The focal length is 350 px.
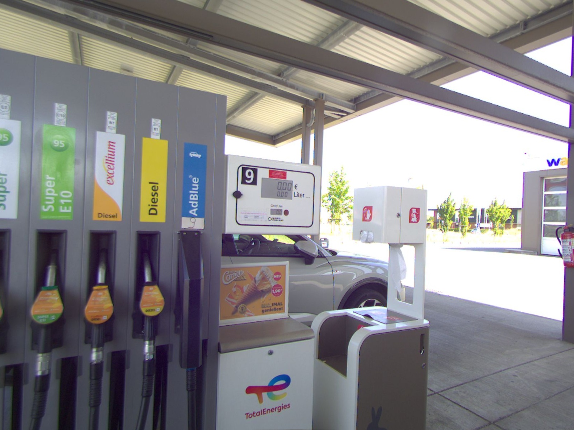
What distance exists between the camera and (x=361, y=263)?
383cm

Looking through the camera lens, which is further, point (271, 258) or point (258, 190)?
point (271, 258)

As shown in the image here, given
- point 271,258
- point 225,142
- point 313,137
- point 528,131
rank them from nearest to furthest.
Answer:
point 225,142 < point 271,258 < point 528,131 < point 313,137

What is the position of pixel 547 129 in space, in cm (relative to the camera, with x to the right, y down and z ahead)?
(296, -94, 393)

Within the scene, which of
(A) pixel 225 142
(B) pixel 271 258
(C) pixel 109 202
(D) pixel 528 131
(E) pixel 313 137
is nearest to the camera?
(C) pixel 109 202

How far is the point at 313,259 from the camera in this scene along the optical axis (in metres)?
3.62

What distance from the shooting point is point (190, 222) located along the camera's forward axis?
4.89ft

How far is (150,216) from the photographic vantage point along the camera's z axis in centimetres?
133

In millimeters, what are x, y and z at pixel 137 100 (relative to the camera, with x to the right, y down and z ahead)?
(-557, -412, 1339)

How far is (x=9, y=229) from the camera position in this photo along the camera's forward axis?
4.23ft

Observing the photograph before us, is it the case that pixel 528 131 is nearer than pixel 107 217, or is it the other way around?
pixel 107 217

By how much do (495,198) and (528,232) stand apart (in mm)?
33847

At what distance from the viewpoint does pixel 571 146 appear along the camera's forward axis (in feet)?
14.3

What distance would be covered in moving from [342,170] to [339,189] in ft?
6.09

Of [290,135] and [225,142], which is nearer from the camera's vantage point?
[225,142]

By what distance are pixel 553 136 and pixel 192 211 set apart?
465 centimetres

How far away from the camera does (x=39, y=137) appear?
115cm

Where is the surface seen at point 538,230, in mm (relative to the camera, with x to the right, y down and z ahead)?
(11896, 698, 16358)

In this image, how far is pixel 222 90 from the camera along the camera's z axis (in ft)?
5.26

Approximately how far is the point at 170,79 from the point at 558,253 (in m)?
4.94

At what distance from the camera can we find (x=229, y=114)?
1639 mm

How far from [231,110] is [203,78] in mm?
179

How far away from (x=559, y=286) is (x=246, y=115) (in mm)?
4776
